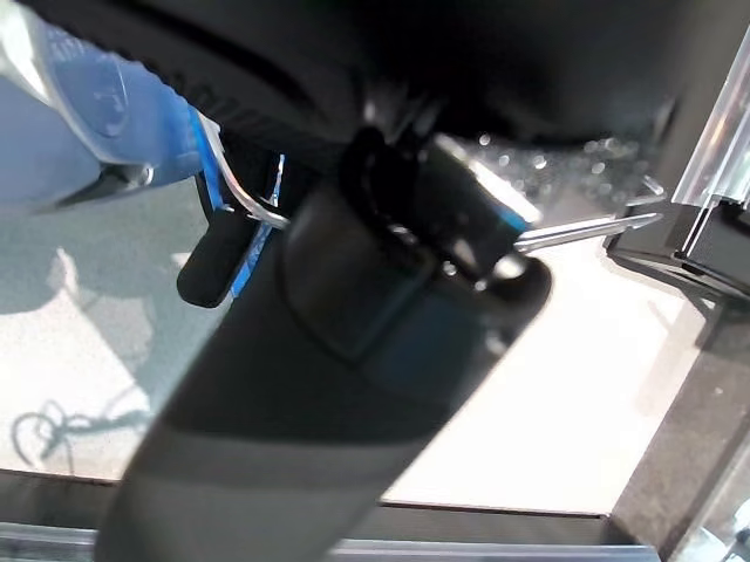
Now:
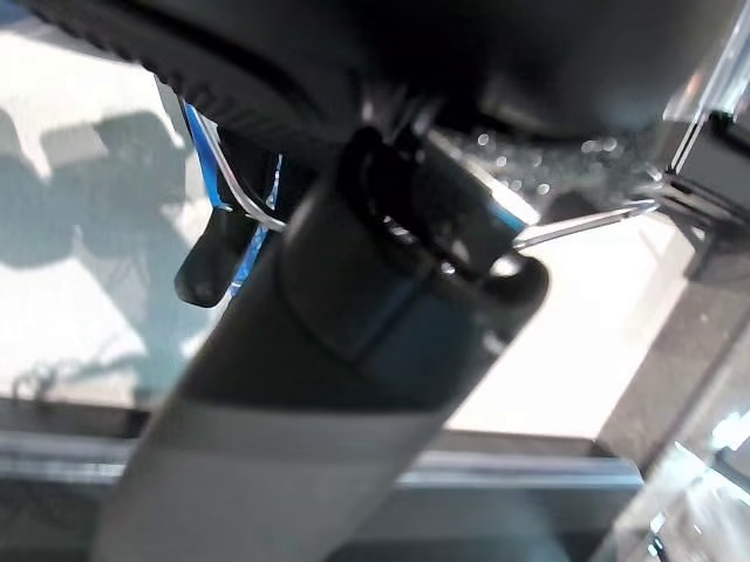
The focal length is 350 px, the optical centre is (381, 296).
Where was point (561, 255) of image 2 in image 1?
[570, 326]
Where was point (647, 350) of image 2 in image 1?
[661, 422]
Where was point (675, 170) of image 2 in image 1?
[686, 253]
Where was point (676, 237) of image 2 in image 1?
[686, 307]
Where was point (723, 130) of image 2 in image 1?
[733, 217]
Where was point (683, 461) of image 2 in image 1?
[705, 547]
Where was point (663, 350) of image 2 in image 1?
[679, 423]
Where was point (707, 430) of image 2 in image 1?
[728, 512]
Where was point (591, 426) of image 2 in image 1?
[604, 503]
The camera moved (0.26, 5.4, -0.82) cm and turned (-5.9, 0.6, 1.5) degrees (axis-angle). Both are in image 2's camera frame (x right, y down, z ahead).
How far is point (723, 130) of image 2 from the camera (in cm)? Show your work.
Match in image 1: (733, 217)
Lens distortion: small
Corrected for the turn = (733, 217) rotated by (5.9, -0.6, -1.5) degrees = (734, 170)
Disparity in y = 170 - 130 = 40 px
Pixels from centre = 170 - 296 = -126 px
Depth = (focal length * move down - pixels from centre * move ahead) / disparity = (350 * 5.4 - (-126) * (-0.82)) / 40 = (1890 - 103.32) / 40 = 1786.68 / 40 = 44.7 cm
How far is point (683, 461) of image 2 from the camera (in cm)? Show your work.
Match in image 1: (705, 547)
Lens distortion: too large to triangulate
Estimated depth ≈ 74.5 cm
